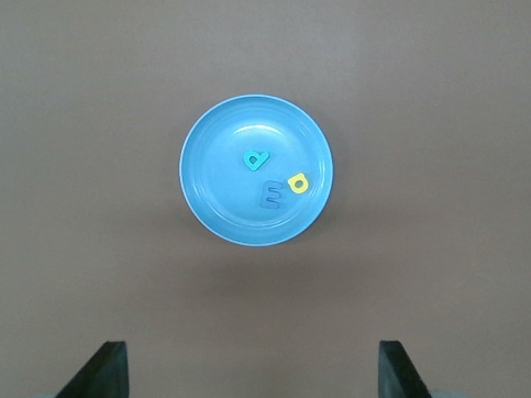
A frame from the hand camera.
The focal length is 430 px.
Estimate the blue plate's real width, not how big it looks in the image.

7.7 in.

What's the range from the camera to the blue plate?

22.3 in.

